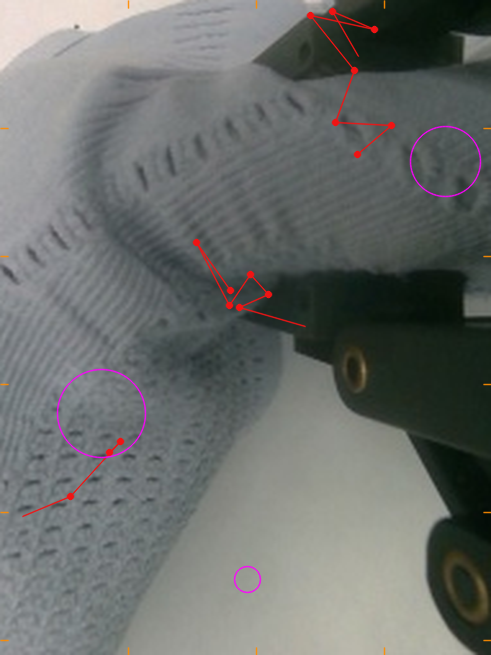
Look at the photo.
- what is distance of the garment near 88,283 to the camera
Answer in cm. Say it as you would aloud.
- eight centimetres
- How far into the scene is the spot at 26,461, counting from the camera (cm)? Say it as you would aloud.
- eight centimetres
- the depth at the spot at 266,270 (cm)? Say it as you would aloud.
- eight centimetres
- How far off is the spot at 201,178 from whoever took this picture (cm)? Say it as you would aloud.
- eight centimetres
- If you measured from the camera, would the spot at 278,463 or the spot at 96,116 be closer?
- the spot at 96,116
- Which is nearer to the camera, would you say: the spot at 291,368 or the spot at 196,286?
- the spot at 196,286
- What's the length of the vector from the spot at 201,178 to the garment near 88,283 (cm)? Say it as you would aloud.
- two centimetres
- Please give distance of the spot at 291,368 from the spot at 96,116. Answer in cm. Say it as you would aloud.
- eleven centimetres
